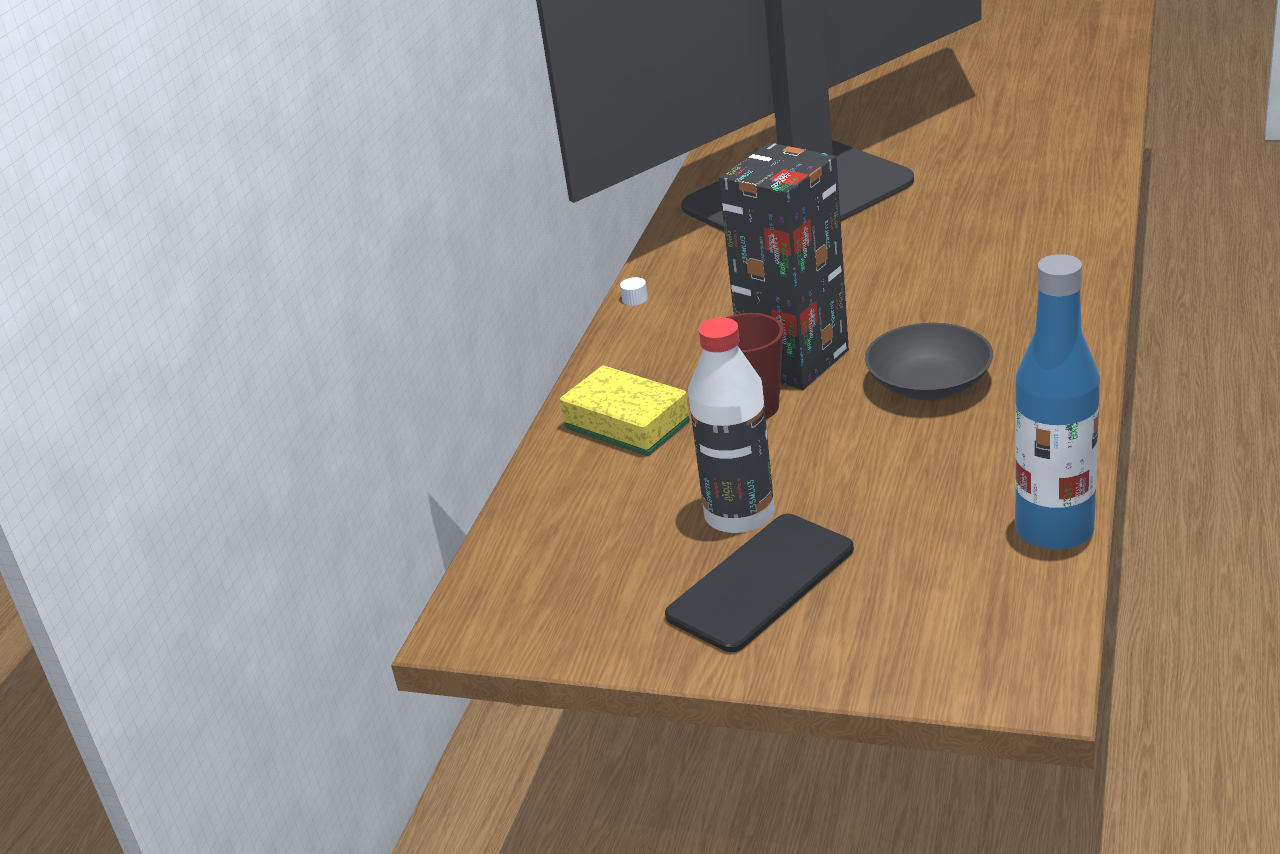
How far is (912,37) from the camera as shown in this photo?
1.816 m

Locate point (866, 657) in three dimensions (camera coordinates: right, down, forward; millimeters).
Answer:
(163, 166, 1177)

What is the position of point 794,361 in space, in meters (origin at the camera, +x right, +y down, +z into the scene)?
(0.138, -0.059, 1.465)

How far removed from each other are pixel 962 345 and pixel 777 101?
1.276ft

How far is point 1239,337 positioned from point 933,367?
1376 mm

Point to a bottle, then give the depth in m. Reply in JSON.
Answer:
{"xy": [1057, 416], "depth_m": 1.182}

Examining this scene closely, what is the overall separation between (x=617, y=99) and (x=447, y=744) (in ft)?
2.998

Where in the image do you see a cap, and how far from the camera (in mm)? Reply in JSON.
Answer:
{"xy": [633, 291], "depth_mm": 1637}

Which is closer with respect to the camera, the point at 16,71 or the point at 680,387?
the point at 16,71

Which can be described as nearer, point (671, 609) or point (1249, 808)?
point (671, 609)

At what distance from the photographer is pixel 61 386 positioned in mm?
1317

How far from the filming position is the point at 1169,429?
2.467m

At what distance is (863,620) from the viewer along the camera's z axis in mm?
1210

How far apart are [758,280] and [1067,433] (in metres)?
0.352

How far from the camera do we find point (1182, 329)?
105.97 inches

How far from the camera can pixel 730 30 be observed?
5.411 ft

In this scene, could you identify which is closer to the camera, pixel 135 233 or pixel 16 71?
pixel 16 71

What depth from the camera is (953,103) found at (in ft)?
6.415

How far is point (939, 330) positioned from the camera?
1488mm
